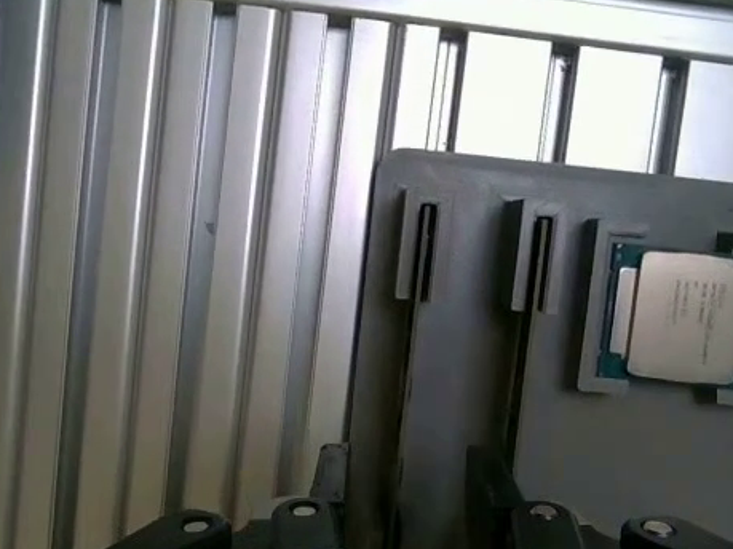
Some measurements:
Query: Could you estimate how far the point at column 650, row 80 is from the camera?
Result: 22.3 cm, roughly.
Query: Work out how far the tray at column 647, row 484 is from the point at column 650, row 80.
Result: Roughly 14.3 cm in a straight line.
Query: For the log: distance between the point at column 406, row 407 and the point at column 149, row 58?
Result: Somewhere around 15.0 cm.
Query: For this image, is the tray at column 647, row 484 less than 47 cm away from the camera? True or false?
Result: true
Query: Find the distance between the point at column 320, row 77 and the camera.
Result: 22.2 cm, roughly.
Query: Tell me the distance from the viewpoint to the point at column 149, row 58.
Result: The camera is 21.9 cm from the point at column 149, row 58.
Query: Taking depth into account, what's the distance between the point at column 272, row 198 and the point at column 320, row 77?
Result: Around 4.6 cm, point to point.
